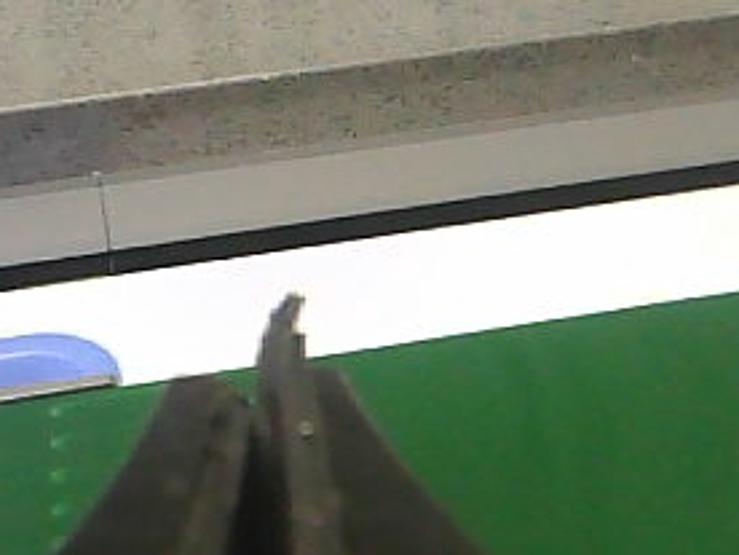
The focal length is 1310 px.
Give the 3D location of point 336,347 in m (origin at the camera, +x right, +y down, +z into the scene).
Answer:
(-0.014, 0.029, 0.563)

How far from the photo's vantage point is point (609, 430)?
414 mm

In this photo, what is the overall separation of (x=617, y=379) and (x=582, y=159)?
0.23 meters

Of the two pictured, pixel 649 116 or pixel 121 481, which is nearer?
pixel 121 481

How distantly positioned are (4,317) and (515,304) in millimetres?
228

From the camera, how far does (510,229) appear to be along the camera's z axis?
0.64 meters

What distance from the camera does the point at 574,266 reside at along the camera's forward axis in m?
0.61

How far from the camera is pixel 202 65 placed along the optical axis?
589 millimetres

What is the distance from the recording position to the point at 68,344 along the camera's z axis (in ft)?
1.70

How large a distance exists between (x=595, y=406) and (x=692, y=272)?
7.76 inches

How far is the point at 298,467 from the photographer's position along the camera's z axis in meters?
0.10

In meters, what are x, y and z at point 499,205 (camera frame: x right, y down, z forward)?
(0.063, -0.036, 0.651)

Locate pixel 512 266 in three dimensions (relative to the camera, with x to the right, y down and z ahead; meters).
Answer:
(0.065, -0.005, 0.610)

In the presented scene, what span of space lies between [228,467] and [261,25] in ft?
1.77

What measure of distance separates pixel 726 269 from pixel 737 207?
53 mm

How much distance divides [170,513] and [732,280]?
1.748 feet

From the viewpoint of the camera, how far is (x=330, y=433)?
0.10 metres

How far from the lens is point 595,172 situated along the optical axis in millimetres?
652

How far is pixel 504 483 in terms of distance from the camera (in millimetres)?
398
